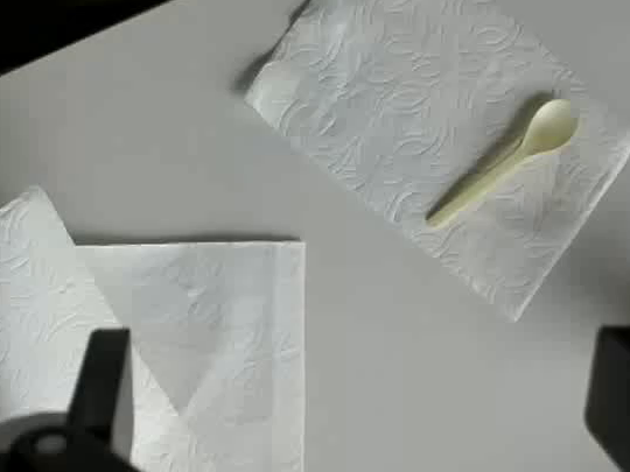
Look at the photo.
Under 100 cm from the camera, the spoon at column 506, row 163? yes
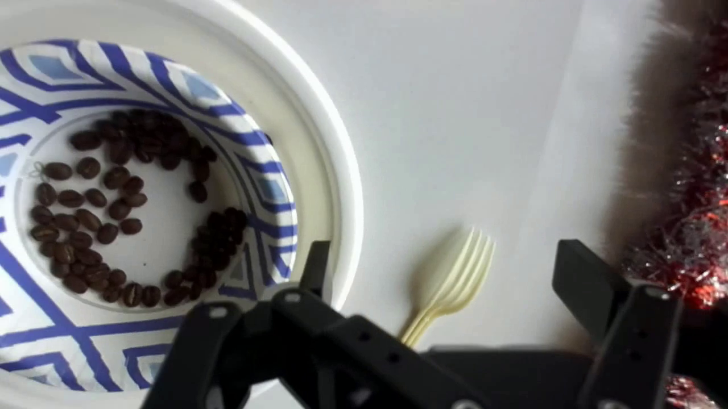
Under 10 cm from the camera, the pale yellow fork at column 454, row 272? no
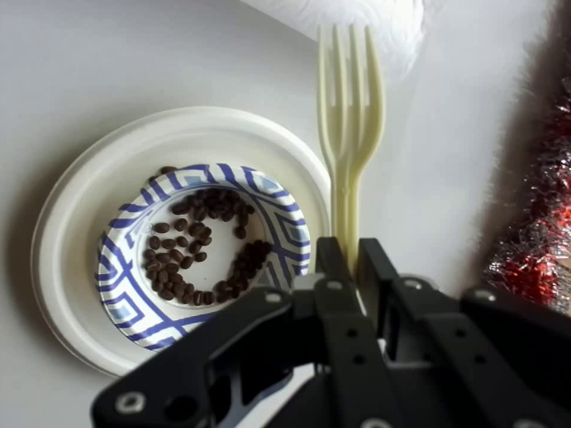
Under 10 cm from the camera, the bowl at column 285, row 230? no
